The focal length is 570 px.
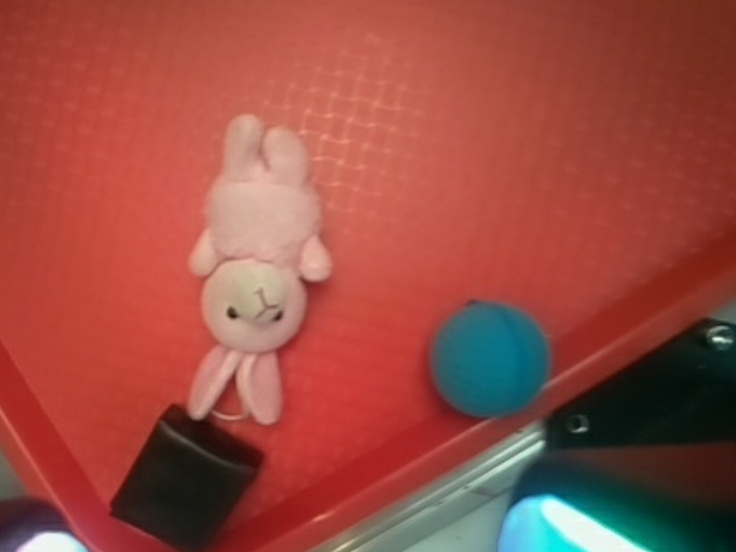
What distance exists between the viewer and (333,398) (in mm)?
225

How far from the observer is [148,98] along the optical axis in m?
0.22

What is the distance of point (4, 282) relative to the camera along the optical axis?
0.22 meters

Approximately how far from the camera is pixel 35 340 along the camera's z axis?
22.0 cm

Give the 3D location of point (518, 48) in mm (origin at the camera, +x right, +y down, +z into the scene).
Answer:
(58, -88, 231)

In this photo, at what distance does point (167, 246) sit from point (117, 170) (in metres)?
0.04

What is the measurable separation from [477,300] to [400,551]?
10.8cm

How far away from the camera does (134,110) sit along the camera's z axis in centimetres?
22.4

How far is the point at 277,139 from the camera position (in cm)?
19.0

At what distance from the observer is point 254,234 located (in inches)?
7.52

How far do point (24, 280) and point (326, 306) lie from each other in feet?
0.41

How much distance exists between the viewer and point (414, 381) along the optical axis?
227 mm

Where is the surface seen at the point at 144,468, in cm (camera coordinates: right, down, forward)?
(-8.3, 7.2, 19.9)

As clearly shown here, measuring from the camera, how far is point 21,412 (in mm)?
210

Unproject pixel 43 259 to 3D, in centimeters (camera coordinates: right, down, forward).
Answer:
(-13.3, -0.8, 22.1)

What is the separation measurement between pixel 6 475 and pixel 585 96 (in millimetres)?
287

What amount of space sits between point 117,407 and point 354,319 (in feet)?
0.34

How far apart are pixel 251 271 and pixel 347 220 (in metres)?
0.05
